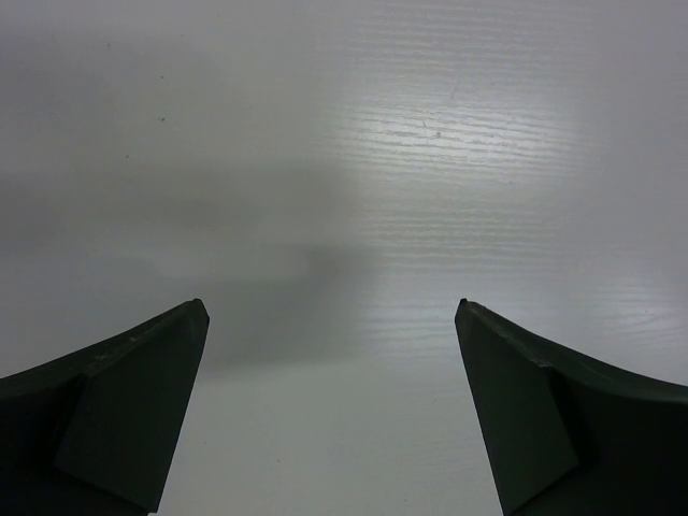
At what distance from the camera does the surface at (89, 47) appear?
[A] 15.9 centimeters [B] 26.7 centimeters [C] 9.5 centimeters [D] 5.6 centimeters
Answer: A
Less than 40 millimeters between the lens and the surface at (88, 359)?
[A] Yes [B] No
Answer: B
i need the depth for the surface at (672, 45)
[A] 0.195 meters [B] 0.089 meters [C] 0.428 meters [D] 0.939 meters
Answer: A
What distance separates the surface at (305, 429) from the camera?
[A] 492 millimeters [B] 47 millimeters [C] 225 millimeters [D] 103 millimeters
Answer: C
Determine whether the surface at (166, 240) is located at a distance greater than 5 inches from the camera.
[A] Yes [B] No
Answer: A
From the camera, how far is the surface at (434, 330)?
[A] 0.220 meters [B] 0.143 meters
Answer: A
